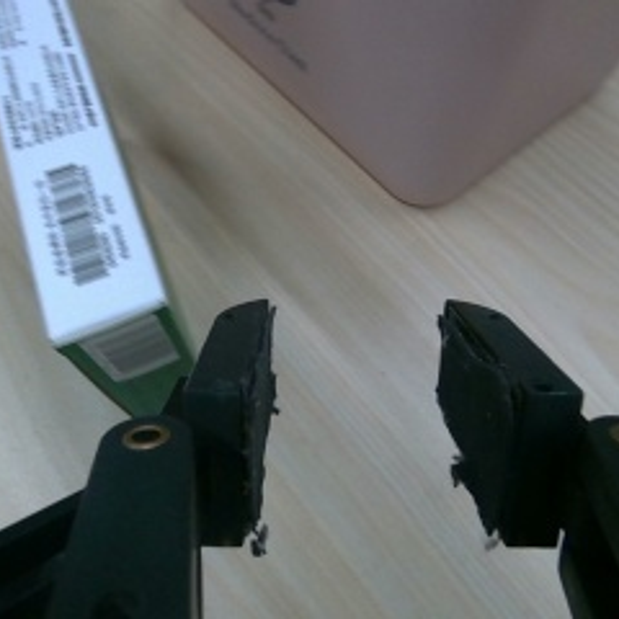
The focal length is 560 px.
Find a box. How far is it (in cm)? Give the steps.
Pixel: (109, 318)
Edge pixels: (21, 221), (131, 183)
Apparent size = √((131 − 21)² + (221 − 183)²) = 116 px
Real size ≈ 2.7 cm
Distance = focal length × real size / apparent size = 560 × 2.7 / 116 = 13.0 cm
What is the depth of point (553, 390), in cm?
7.4
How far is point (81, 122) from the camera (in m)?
0.145
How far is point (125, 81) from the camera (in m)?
0.283
